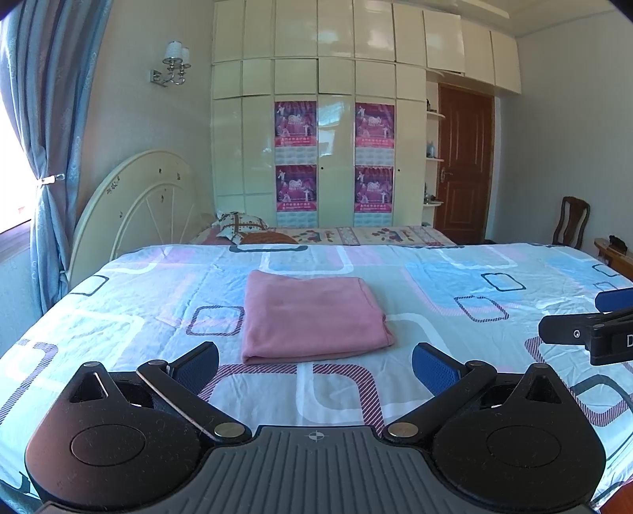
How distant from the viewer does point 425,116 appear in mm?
2555

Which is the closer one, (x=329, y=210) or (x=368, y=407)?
(x=368, y=407)

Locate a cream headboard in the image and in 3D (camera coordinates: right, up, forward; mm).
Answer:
(146, 198), at (-896, 402, 1329)

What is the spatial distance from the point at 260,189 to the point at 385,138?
132.0 cm

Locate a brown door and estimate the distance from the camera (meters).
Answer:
(463,162), 3.209 meters

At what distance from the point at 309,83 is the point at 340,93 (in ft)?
1.001

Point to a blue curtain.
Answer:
(47, 138)

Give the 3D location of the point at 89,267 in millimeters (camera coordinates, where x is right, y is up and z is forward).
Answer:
(-870, 27, 884)

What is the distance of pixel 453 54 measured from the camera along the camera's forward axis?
7.331 ft

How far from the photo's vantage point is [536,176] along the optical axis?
2.524m

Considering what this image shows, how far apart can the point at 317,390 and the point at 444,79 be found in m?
3.483

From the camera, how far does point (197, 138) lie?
216.3 cm

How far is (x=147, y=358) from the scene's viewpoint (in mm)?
427

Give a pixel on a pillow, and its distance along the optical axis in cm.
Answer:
(241, 225), 197.8 cm

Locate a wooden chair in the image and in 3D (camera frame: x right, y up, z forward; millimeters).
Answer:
(569, 222), at (2437, 513, 2056)

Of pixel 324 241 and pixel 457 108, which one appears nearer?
pixel 324 241

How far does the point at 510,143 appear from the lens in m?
2.880

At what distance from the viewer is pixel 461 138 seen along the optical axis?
308.2 cm

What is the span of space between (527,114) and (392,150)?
1835 mm

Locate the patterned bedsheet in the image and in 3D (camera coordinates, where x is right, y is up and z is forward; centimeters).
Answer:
(455, 285), at (34.9, -2.6, 69.7)

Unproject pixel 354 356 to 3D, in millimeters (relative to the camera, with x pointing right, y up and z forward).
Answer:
(59, -130, 464)

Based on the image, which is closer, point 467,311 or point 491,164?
point 467,311

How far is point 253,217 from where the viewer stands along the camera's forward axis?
2127mm
